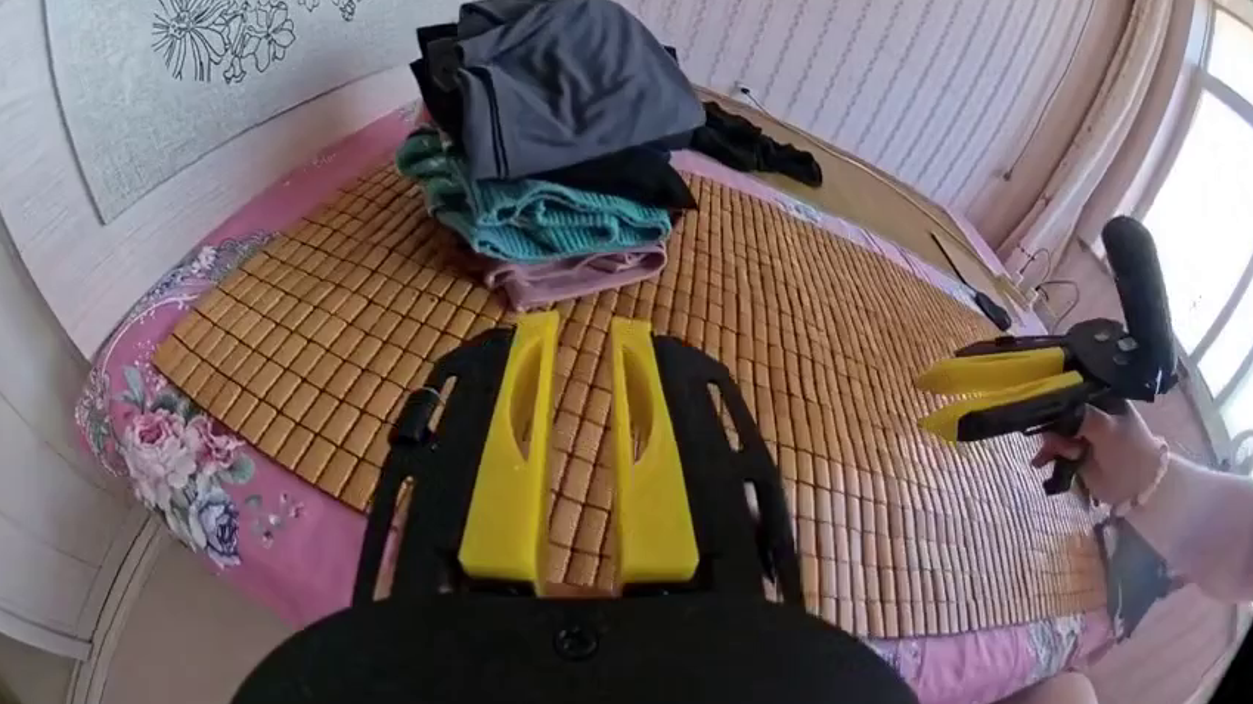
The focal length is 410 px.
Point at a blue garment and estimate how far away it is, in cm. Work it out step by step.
Position in the image: (530, 219)
Opposite edges: (510, 261), (538, 178)
Size in pixels = sqrt((538 - 510)**2 + (261 - 178)**2) = 88 px
Actual size ~ 9.9 cm
Depth = focal length * actual size / size in pixels = 410 * 9.9 / 88 = 46.1 cm
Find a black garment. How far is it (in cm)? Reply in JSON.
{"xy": [732, 139], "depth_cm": 113.3}
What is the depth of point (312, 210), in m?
0.570
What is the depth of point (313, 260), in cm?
50.1
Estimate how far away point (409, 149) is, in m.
0.483
